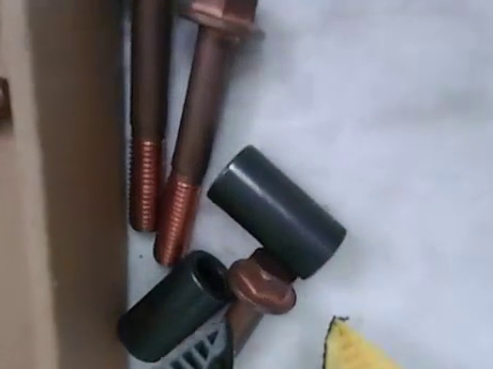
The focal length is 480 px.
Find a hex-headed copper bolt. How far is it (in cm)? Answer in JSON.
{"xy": [150, 46], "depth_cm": 13.2}
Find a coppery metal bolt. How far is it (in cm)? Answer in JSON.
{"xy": [259, 283], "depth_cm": 14.6}
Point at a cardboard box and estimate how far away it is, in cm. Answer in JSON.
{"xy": [45, 300], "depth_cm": 12.2}
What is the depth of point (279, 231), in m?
0.136
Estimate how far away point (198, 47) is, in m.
0.129
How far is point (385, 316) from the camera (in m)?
0.150
